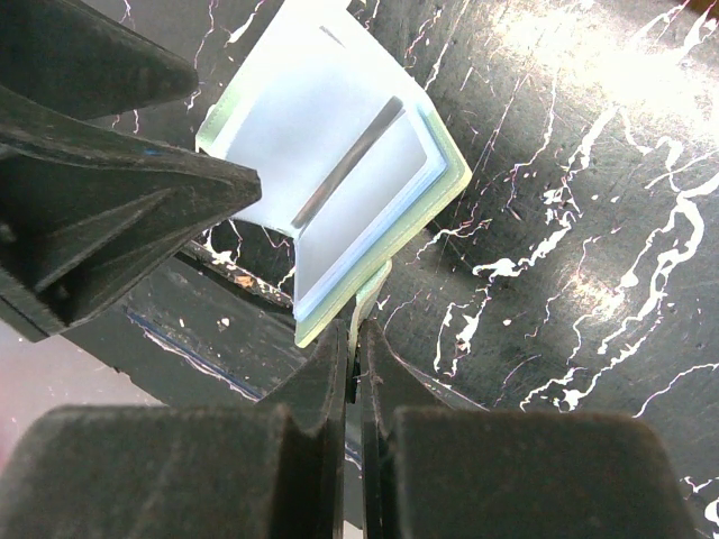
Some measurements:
Range to the surface at (25, 421) in inches?
15.8
Range to the surface at (157, 116) in inches?
10.0
Range to the surface at (597, 173) in inches?
7.7
